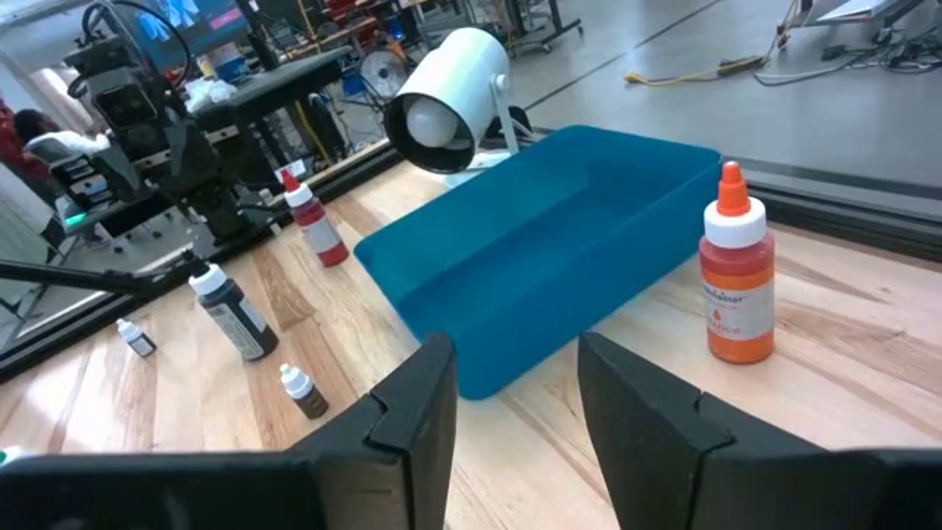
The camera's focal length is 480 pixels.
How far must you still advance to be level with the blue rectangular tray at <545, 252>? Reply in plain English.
The blue rectangular tray at <545, 252> is 12.4 in ahead.
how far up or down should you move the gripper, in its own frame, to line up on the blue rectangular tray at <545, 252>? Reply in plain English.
The TCP, moving up or down in the end effector's frame to center on the blue rectangular tray at <545, 252>, needs to go 3.3 in down.
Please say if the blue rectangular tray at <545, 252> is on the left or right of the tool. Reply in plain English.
The blue rectangular tray at <545, 252>? right.
